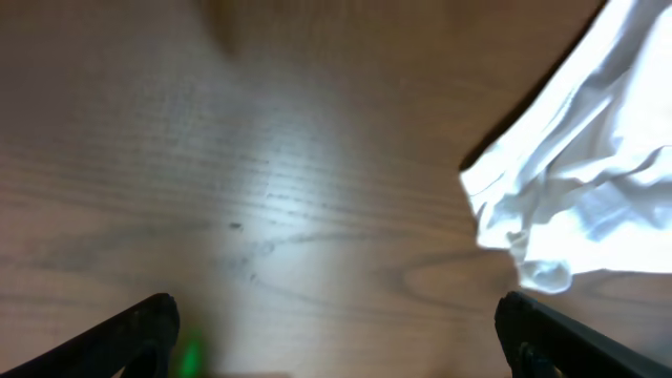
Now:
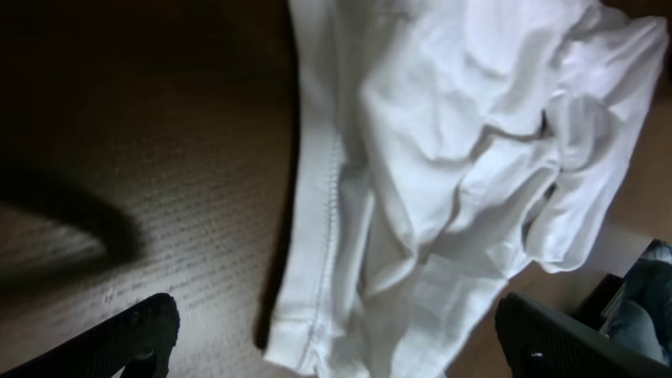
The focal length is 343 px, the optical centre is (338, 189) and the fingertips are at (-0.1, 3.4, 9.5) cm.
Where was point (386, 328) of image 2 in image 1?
[553, 202]
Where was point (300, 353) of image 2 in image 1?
[483, 187]
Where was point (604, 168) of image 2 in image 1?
out of view
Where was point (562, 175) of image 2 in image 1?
out of view
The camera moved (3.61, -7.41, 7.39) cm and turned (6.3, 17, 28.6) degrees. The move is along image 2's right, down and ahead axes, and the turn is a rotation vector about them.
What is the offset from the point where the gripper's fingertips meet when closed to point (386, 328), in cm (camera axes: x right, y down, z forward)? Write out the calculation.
Match in image 1: (553, 202)
Lens distortion: small
With the camera's turn undone = (553, 202) rotated by (-6.3, -17, -28.6) degrees = (425, 166)
Disparity in y = 166 - 328 = -162 px
Pixels from centre = 166 - 189 = -23 px
Depth = (focal length * move down - pixels from centre * move ahead) / disparity = (343 * (-7.41) - (-23) * 7.39) / (-162) = (-2541.63 - (-169.97)) / (-162) = -2371.66 / (-162) = 14.6 cm
Right of the camera = (x - centre x) * depth / focal length = (386 - 338) * 14.6 / 343 = 2.0 cm
Down from the camera = (y - centre y) * depth / focal length = (328 - 189) * 14.6 / 343 = 5.9 cm
From the fingertips = (right, down, depth) - fingertips = (2.0, 5.9, 14.6) - (-0.1, 3.4, 9.5) = (2.1, 2.5, 5.1) cm
Would closing now pinch that exact spot? no
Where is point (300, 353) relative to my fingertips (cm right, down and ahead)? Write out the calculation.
Match in image 1: (483, 187)
Lens distortion: small
With the camera's turn undone = (483, 187) rotated by (-6.3, -17, -28.6) degrees = (369, 182)
Disparity in y = 182 - 353 = -171 px
Pixels from centre = 182 - 189 = -7 px
Depth = (focal length * move down - pixels from centre * move ahead) / disparity = (343 * (-7.41) - (-7) * 7.39) / (-171) = (-2541.63 - (-51.73)) / (-171) = -2489.9 / (-171) = 14.6 cm
Right of the camera = (x - centre x) * depth / focal length = (300 - 338) * 14.6 / 343 = -1.6 cm
Down from the camera = (y - centre y) * depth / focal length = (353 - 189) * 14.6 / 343 = 7.0 cm
From the fingertips = (right, down, depth) - fingertips = (-1.6, 7.0, 14.6) - (-0.1, 3.4, 9.5) = (-1.5, 3.6, 5.1) cm
Would closing now pinch that exact spot? no
